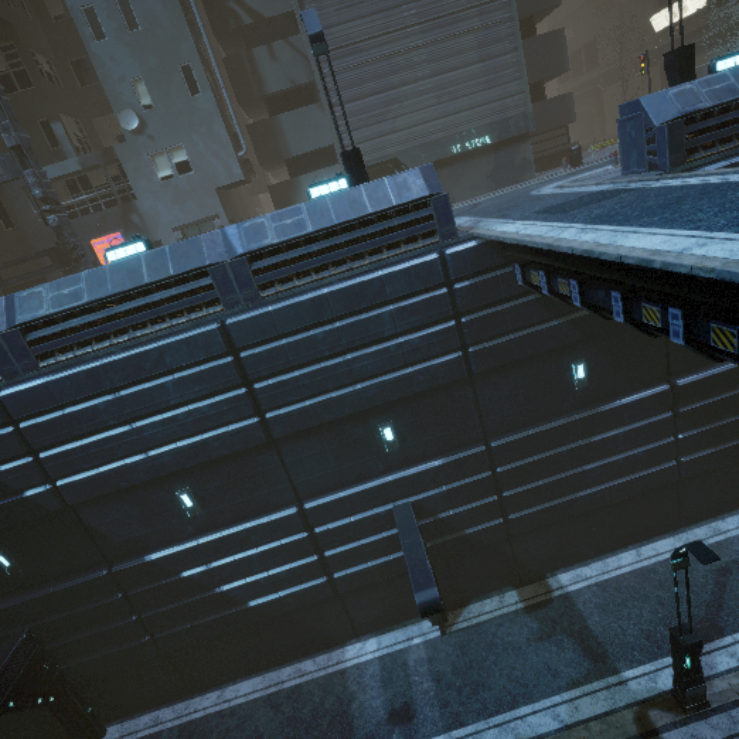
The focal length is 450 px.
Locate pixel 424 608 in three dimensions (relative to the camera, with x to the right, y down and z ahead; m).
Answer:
(1.30, 5.59, 10.79)

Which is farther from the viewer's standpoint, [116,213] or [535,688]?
[116,213]

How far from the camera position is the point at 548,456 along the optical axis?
14123 mm

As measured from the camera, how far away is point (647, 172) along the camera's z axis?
12.7 metres

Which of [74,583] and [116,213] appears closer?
[74,583]

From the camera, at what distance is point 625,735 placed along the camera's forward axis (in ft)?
37.2

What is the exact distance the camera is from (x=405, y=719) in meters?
13.2

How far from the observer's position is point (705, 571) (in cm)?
1442

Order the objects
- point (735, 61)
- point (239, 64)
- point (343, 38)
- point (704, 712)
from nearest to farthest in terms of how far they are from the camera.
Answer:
point (704, 712), point (735, 61), point (343, 38), point (239, 64)

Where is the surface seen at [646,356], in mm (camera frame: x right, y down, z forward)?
(8388, -417, 13546)

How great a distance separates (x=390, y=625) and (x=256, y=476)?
744cm

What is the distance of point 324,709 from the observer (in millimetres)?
14184

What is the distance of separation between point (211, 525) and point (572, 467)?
1142 centimetres

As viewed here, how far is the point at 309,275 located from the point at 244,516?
24.6 ft

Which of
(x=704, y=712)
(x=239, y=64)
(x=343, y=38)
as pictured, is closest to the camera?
(x=704, y=712)

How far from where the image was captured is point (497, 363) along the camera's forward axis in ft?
42.2

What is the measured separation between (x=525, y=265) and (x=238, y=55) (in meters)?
19.2

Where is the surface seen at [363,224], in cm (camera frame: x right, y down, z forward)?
(-15, -382, 1179)

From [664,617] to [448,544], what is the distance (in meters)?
6.58

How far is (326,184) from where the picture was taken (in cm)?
1271

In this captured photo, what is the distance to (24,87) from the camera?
21155 mm

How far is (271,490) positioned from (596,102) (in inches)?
1993

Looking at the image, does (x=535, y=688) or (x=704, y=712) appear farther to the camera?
(x=535, y=688)
